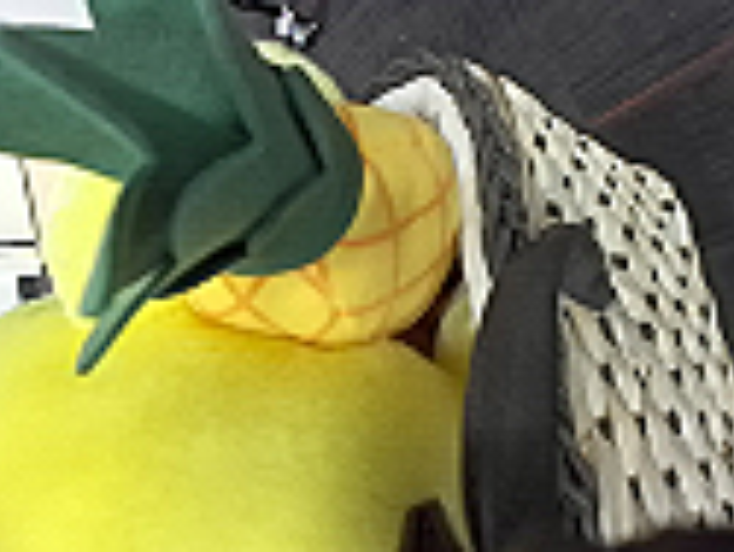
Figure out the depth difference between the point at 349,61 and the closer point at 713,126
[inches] 18.8
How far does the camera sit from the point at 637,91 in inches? 28.6
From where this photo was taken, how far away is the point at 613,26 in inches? 29.3
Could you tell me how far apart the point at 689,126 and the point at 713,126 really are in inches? 1.1
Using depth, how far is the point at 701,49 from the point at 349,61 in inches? 27.5
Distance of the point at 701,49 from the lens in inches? 26.2
